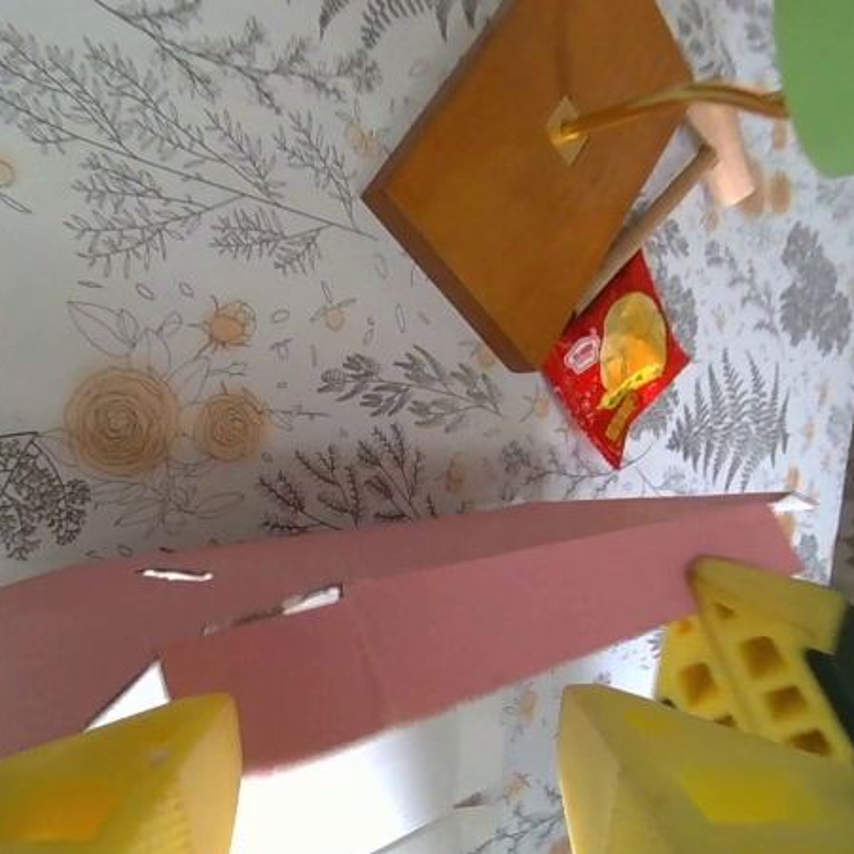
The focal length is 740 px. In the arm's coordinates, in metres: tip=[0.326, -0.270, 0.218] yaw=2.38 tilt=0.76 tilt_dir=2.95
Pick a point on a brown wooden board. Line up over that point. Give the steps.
Brown wooden board: pixel (508, 226)
Spot straight below the gripper: (265, 655)
Offset right in the image ~ 0.205 m
Offset up in the image ~ 0.122 m
Image right, in the arm's axes = (cos(yaw), sin(yaw)) = (cos(2.38), sin(2.38)) = (-0.724, 0.690)
Image up, in the arm's axes = (-sin(yaw), cos(yaw)) = (-0.690, -0.724)
Move = offset right * image right + offset up * image up = 0.205 * (-0.724, 0.690) + 0.122 * (-0.690, -0.724) = (-0.233, 0.053) m
Goal = tip + move = (0.326, -0.270) + (-0.233, 0.053) = (0.093, -0.217) m
Length of the move = sqrt((-0.233)**2 + 0.053**2) = 0.239 m
Lined up before the move (within 0.02 m)? 0.239 >= 0.02, so no
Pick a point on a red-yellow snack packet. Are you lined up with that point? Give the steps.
Red-yellow snack packet: pixel (614, 360)
Spot straight below the gripper: (265, 655)
Offset right in the image ~ 0.289 m
Offset up in the image ~ 0.061 m
Image right, in the arm's axes = (cos(yaw), sin(yaw)) = (cos(2.38), sin(2.38)) = (-0.724, 0.690)
Image up, in the arm's axes = (-sin(yaw), cos(yaw)) = (-0.690, -0.724)
Move = offset right * image right + offset up * image up = 0.289 * (-0.724, 0.690) + 0.061 * (-0.690, -0.724) = (-0.251, 0.155) m
Goal = tip + move = (0.326, -0.270) + (-0.251, 0.155) = (0.075, -0.115) m
Length of the move = sqrt((-0.251)**2 + 0.155**2) = 0.295 m
Lined up (within 0.02 m)? 0.295 >= 0.02, so no
